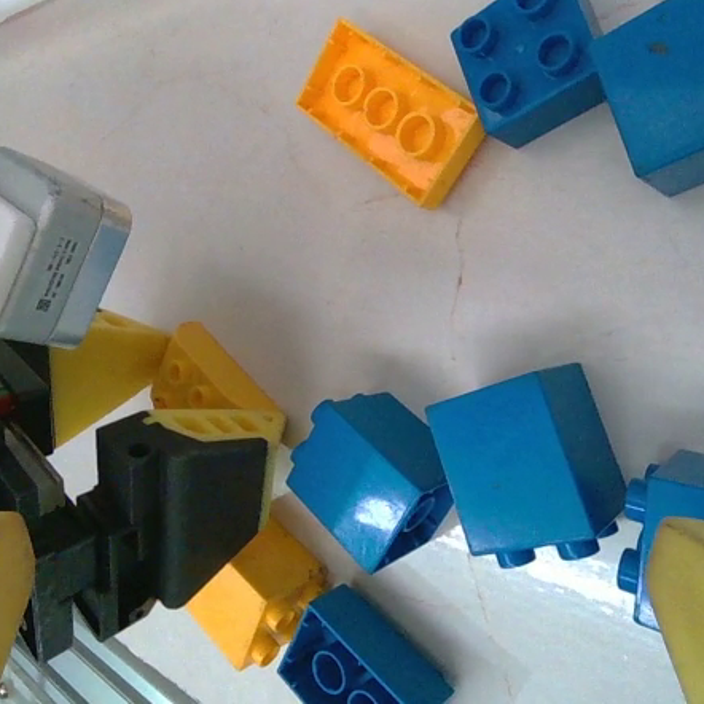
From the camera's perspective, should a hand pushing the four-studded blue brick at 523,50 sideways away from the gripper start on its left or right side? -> left
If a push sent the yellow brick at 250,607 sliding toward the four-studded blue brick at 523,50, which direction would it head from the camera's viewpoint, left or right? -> right
